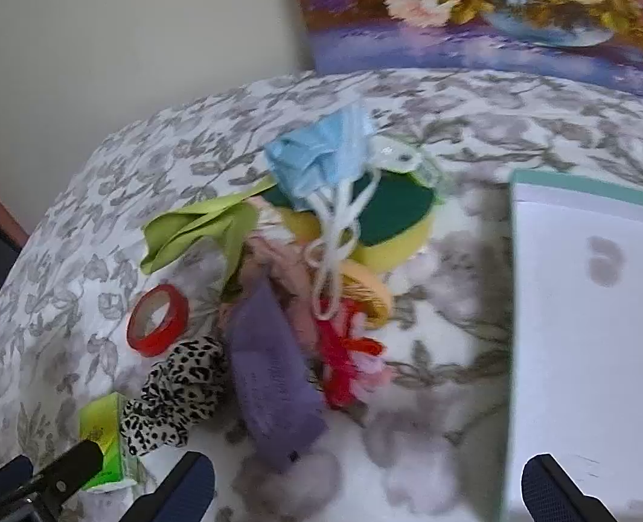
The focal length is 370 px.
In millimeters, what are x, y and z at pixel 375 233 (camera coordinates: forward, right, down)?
(192, 28, -15)

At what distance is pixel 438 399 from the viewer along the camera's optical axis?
0.18 meters

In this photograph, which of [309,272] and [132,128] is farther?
[132,128]

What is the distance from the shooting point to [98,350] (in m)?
0.28

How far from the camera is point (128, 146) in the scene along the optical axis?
566 mm

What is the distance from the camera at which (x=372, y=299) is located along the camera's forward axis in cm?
19.0

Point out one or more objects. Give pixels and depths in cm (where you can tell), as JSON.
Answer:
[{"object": "blue face mask", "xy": [322, 154], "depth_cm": 18.3}, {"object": "yellow-green sponge", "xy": [395, 223], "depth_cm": 19.9}, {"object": "flower painting", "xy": [515, 0]}]

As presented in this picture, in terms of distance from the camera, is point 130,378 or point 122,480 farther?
point 130,378

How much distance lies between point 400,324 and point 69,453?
0.652 feet

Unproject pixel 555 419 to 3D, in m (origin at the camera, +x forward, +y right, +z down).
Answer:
(0.149, 0.120, 0.076)

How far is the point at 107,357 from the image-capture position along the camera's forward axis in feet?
0.90

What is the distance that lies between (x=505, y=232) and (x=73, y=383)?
0.38 metres

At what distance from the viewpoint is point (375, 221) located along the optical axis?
199mm

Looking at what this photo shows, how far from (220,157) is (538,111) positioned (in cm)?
34.8

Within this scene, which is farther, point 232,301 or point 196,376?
point 232,301

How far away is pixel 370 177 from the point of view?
19.8 centimetres

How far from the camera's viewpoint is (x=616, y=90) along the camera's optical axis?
1.096ft

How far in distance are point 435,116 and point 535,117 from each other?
3.91 inches
